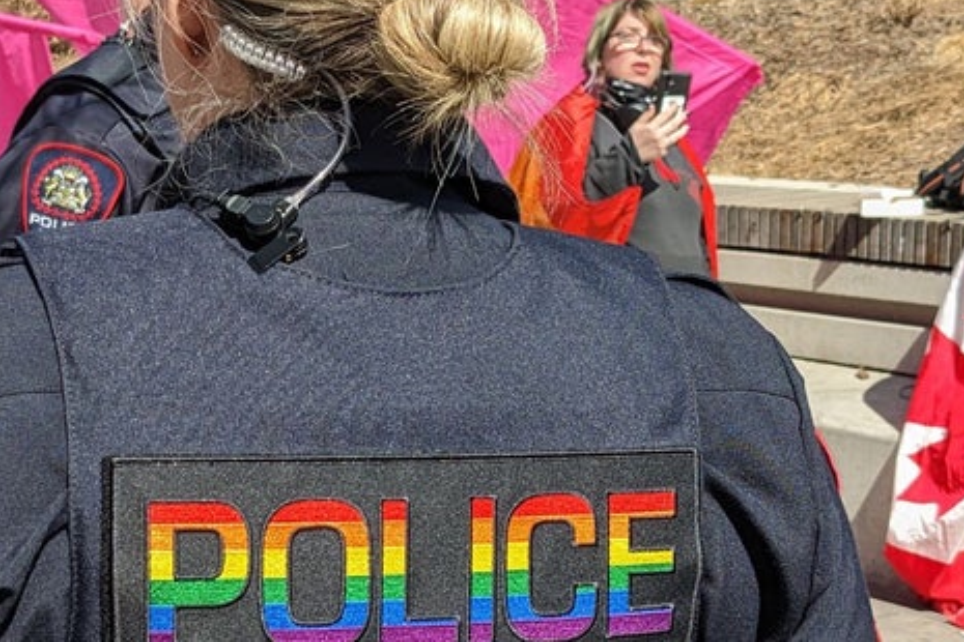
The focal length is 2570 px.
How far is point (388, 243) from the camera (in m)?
1.476
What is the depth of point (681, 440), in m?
1.480
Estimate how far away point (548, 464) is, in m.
1.461
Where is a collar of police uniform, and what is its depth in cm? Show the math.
Location: (314, 148)
Endpoints: (181, 156), (496, 168)
Size in pixels = sqrt((496 - 181)**2 + (168 - 156)**2) = 315 px
True size ~ 18.2 cm
Distance from the camera = focal length * true size / size in pixels = 2570 * 18.2 / 315 = 148.5 cm
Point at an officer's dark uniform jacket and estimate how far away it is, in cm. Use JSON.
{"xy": [79, 148], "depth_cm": 227.5}
